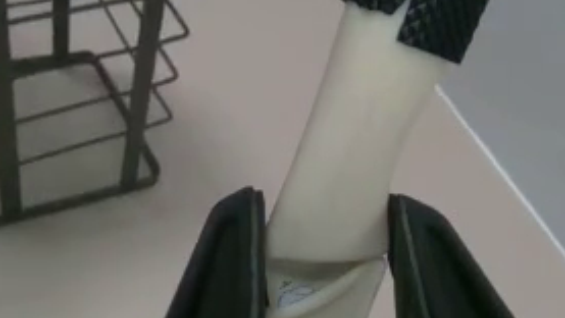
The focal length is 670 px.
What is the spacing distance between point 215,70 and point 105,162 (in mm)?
152

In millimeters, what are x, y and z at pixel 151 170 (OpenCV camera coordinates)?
(-94, 9, 480)

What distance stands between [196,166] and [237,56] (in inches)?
5.62

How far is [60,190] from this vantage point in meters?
0.440

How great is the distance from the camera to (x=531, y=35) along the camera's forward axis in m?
0.550

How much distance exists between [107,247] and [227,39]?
256 mm

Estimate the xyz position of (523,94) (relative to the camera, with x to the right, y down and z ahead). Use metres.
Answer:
(0.199, -0.052, 0.563)

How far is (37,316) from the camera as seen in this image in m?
0.381

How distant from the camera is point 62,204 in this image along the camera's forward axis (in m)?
0.428

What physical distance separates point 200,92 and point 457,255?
1.544 feet

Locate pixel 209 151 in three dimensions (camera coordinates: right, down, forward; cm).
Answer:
(-5.7, -0.4, 51.9)

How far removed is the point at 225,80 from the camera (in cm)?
57.8

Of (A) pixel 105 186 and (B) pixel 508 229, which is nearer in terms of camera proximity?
(A) pixel 105 186

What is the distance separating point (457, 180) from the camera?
0.581 meters

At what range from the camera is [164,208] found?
0.466 m

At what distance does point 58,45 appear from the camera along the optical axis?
0.487m

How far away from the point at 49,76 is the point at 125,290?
0.186 metres

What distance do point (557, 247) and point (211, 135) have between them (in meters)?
0.306

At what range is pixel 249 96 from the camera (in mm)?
578
